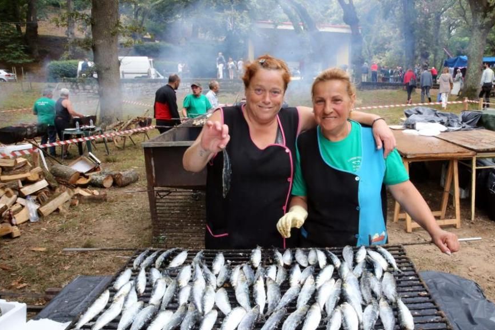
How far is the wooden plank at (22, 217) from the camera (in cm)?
639.8
